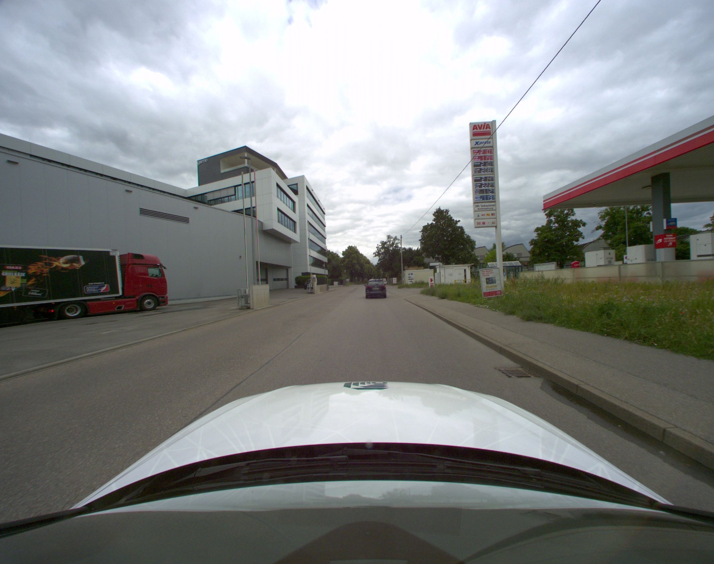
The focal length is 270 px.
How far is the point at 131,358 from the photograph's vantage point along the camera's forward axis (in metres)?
5.80

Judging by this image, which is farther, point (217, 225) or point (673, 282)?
point (217, 225)

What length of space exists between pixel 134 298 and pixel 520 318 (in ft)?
71.2

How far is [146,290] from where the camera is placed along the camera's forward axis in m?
18.0

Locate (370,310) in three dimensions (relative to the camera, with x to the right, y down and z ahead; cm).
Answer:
(42, 149, 1348)

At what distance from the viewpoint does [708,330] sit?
4057mm

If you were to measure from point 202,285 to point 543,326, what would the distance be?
2788cm

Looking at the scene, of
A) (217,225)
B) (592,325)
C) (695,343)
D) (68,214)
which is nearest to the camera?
(695,343)

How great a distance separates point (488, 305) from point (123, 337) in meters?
12.7

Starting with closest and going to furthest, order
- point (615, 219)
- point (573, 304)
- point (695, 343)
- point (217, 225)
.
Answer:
point (695, 343)
point (573, 304)
point (217, 225)
point (615, 219)

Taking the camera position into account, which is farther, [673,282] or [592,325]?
[673,282]

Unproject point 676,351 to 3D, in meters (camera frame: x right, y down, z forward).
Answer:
(4.90, 1.09, 4.16)

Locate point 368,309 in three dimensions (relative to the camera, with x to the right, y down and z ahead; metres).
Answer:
(0.32, 1.50, 13.98)

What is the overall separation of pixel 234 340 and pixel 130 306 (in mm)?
15037

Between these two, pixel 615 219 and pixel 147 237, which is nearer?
pixel 147 237

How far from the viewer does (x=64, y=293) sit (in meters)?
14.4

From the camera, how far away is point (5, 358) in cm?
603

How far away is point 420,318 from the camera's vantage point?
33.4 feet

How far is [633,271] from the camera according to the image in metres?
10.8

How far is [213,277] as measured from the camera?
27.3 meters

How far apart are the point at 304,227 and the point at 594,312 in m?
51.6

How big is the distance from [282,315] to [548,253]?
194 feet

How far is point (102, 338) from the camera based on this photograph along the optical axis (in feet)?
26.6
